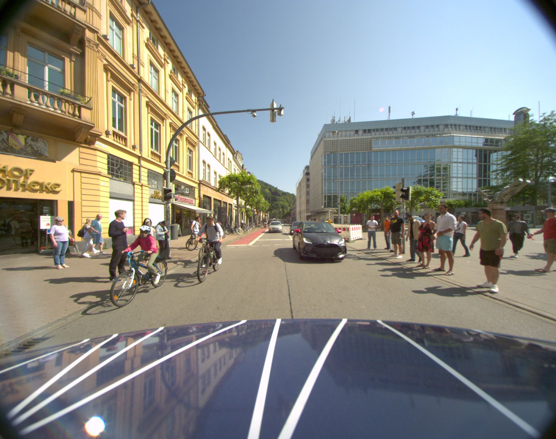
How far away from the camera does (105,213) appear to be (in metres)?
10.2

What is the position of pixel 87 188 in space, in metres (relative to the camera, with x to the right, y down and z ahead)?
(-9.14, -1.58, 9.32)

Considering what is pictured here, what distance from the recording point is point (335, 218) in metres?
55.9

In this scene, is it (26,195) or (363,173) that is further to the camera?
(363,173)

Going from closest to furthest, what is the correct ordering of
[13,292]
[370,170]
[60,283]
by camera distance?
1. [13,292]
2. [60,283]
3. [370,170]

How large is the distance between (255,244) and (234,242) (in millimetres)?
2320

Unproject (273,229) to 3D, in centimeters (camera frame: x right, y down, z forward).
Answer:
(-73, 100, 2380)

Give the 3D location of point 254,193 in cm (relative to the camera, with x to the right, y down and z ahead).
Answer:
(-306, -356, 2437)

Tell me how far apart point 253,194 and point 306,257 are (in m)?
17.9

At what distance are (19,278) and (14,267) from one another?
2.00m

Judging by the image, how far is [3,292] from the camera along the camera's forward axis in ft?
15.1

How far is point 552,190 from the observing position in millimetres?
37949

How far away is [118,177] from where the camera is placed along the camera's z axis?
41.1ft

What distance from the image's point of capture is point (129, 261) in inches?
154

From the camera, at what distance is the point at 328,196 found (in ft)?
194

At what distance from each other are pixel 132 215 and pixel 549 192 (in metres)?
62.0

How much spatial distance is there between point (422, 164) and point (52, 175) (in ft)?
229

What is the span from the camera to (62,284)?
5191 millimetres

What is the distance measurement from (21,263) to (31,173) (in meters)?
3.55

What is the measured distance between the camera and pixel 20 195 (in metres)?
7.69

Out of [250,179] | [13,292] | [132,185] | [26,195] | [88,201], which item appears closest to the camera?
[13,292]

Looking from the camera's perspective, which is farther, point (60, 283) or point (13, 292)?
point (60, 283)

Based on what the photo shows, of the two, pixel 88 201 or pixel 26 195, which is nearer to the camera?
pixel 26 195
